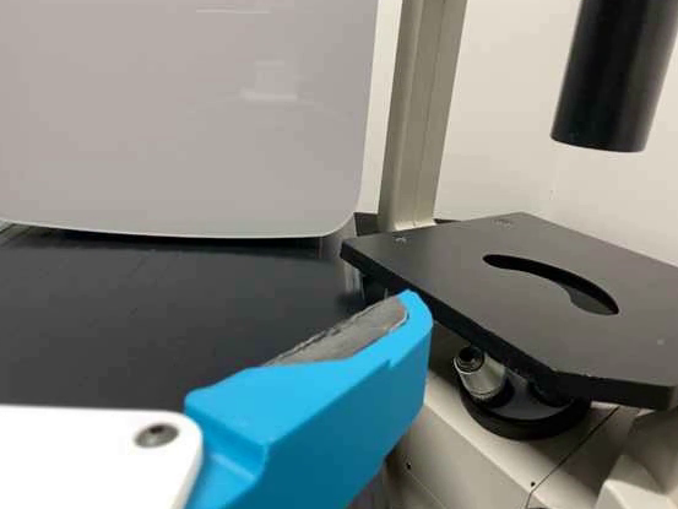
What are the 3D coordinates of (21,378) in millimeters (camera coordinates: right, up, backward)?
(-179, -70, -321)

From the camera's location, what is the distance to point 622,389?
0.23 meters

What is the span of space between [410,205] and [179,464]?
1.424 feet

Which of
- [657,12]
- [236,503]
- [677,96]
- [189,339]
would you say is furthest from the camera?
[677,96]

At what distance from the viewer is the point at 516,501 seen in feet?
0.99

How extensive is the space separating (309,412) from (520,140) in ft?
2.81

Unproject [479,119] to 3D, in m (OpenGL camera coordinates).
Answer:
(0.221, 0.212, -0.857)

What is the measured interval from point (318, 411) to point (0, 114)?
0.48 meters

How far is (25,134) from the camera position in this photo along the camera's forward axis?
45.7cm

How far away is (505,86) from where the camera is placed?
0.83 metres

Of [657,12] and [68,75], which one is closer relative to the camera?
[657,12]

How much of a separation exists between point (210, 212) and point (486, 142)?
53.4cm

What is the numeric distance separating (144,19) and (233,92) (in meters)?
0.08

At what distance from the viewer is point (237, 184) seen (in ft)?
1.56

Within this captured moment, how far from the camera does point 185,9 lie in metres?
0.42

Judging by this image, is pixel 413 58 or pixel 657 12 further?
pixel 413 58

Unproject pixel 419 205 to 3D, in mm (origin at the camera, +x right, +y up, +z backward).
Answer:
(72, 44, -489)

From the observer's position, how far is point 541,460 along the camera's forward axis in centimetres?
31.3

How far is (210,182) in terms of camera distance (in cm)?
47.6

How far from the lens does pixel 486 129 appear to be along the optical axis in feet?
2.83

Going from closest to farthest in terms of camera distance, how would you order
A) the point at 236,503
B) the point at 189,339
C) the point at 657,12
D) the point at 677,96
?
the point at 236,503, the point at 657,12, the point at 189,339, the point at 677,96

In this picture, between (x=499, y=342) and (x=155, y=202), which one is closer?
(x=499, y=342)

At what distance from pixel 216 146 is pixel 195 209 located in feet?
0.20
